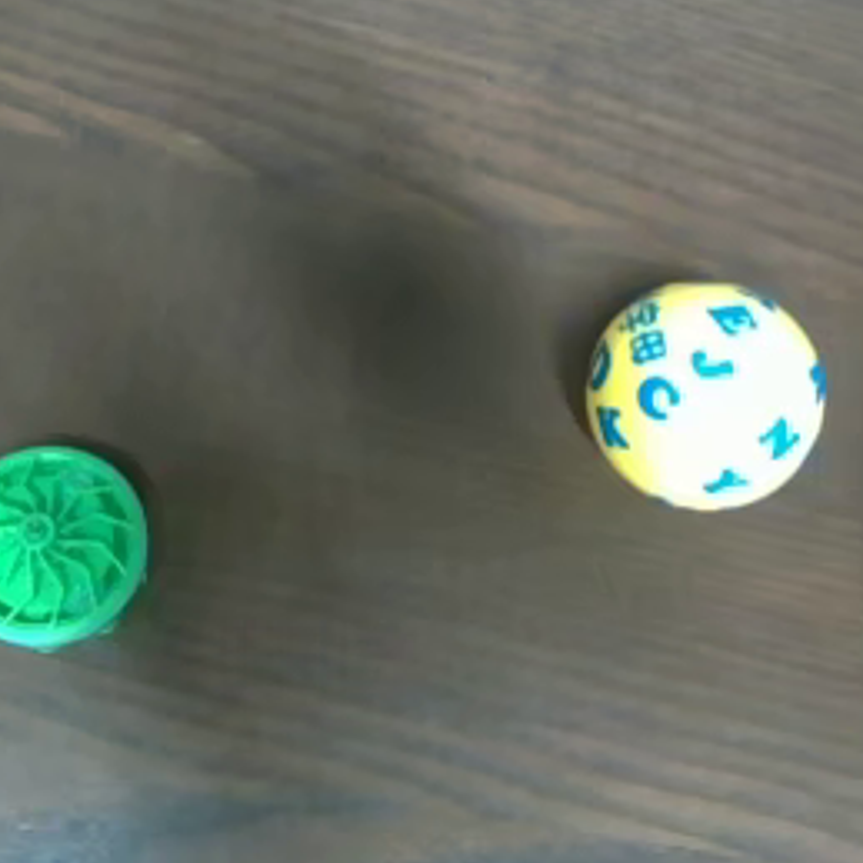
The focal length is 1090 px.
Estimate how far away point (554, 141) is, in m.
0.378
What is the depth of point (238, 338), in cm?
33.3
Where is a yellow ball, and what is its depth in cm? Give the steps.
Pixel: (701, 368)
Endpoints: (588, 396), (824, 396)
Size in pixels = 824 - 588 = 236 px
True size: about 6.3 cm
Distance from the camera = focal length * true size / size in pixels = 1090 * 6.3 / 236 = 29.1 cm
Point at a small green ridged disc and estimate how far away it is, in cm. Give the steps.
Pixel: (41, 554)
Endpoints: (43, 448), (43, 648)
Size in pixels = 648 - 448 = 200 px
True size: about 5.1 cm
Distance from the camera = focal length * true size / size in pixels = 1090 * 5.1 / 200 = 27.8 cm
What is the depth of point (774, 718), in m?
0.317
